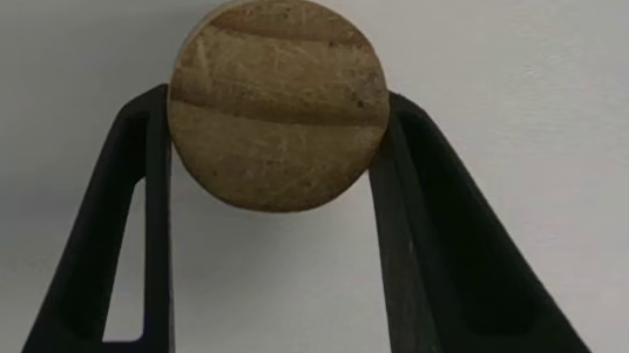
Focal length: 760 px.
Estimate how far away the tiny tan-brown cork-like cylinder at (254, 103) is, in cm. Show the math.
Physical span ≈ 3.2 cm
Edges: (168, 103), (389, 103)
Span in pixels = 389 − 168 = 221 px
Distance = focal length × physical span ÷ span in pixels = 760 × 3.2 ÷ 221 = 11.0 cm
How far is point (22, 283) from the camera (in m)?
0.153
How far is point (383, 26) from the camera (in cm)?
14.6
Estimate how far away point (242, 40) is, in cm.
11.2
